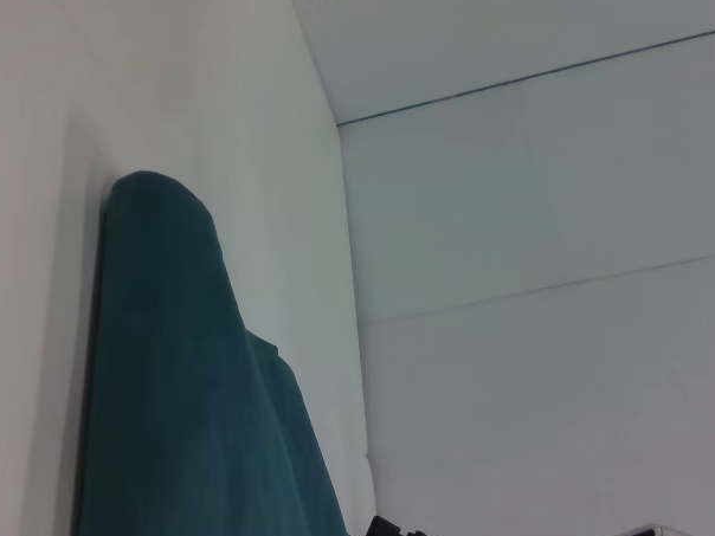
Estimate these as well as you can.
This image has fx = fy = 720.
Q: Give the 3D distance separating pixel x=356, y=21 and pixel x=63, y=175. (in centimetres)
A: About 81.0 centimeters
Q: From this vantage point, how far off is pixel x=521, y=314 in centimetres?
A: About 95.7 centimeters
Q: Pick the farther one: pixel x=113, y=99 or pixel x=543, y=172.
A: Pixel x=543, y=172
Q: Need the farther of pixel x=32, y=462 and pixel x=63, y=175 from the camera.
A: Pixel x=63, y=175
